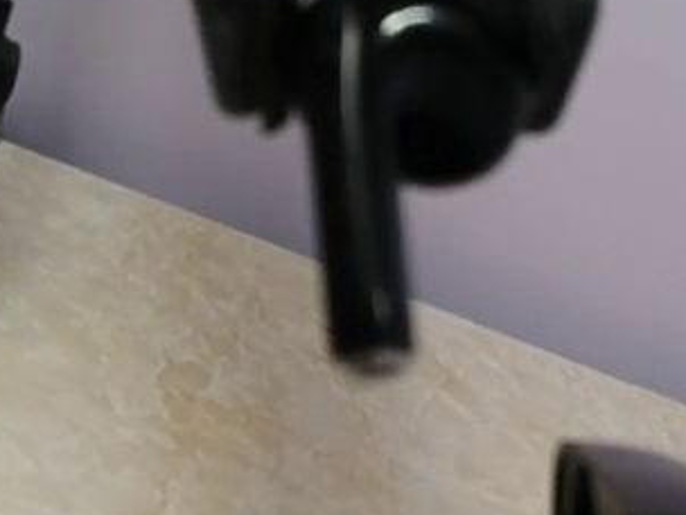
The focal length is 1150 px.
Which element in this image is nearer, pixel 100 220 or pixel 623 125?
pixel 100 220

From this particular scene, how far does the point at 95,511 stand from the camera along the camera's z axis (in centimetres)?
47.1

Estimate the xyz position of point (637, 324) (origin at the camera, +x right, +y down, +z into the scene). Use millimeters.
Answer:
(231, 52, 885)

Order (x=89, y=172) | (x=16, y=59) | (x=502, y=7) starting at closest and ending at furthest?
1. (x=502, y=7)
2. (x=16, y=59)
3. (x=89, y=172)

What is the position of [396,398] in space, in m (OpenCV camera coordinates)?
(0.031, 0.082, 0.666)

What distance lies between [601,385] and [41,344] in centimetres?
43.2

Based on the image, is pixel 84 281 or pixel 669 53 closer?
pixel 84 281

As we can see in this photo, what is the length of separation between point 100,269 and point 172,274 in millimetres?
48

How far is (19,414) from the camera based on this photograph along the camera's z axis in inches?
19.72

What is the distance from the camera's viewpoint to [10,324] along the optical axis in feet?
1.82

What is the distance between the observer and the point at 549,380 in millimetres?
784

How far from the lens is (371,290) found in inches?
2.81

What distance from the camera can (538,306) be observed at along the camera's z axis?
86.7cm

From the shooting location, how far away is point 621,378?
35.81 inches

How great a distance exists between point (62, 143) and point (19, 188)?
108 mm

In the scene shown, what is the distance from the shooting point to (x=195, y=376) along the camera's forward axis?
0.59 metres

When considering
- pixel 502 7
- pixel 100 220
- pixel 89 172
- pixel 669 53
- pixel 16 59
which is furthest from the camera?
pixel 669 53

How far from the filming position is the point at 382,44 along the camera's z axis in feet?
0.27

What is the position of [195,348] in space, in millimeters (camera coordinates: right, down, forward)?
(-79, 48, 613)

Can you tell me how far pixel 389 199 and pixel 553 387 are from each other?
72.2 centimetres

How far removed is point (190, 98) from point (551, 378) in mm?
312

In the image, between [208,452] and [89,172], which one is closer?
[208,452]

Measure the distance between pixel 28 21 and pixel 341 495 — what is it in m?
0.38
